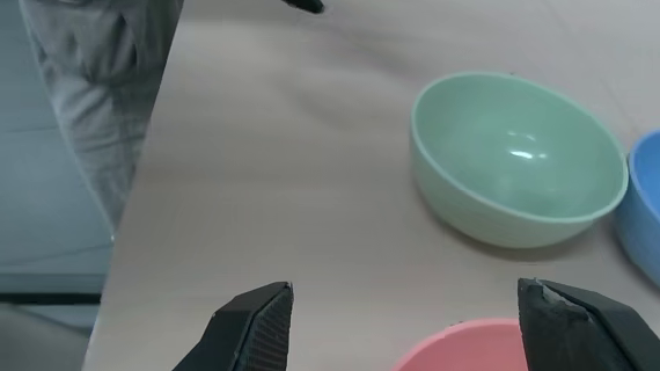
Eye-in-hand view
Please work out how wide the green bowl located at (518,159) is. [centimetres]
12.8
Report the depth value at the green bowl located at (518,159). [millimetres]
326
